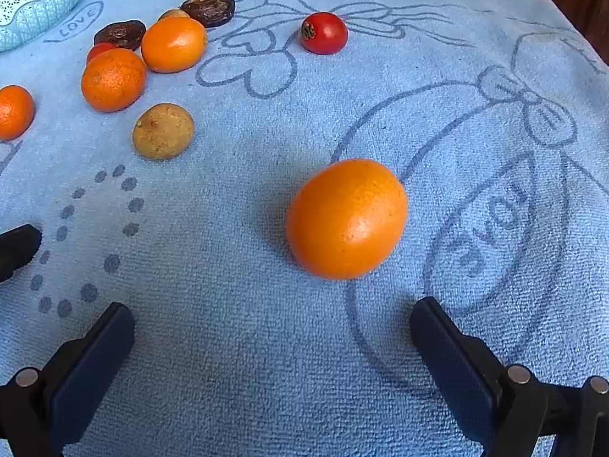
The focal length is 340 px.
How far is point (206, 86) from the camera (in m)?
0.183
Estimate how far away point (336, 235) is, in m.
0.096
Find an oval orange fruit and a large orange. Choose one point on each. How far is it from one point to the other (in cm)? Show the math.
Oval orange fruit: pixel (175, 42), depth ≈ 17.6 cm
Large orange: pixel (346, 218), depth ≈ 9.6 cm
Difference across the image ≈ 12.7 cm
Depth difference = 17.6 - 9.6 = 8.0 cm
Distance = √(difference across the image² + depth difference²) = √(12.7² + 8.0²) = 15.0 cm
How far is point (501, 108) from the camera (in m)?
0.157
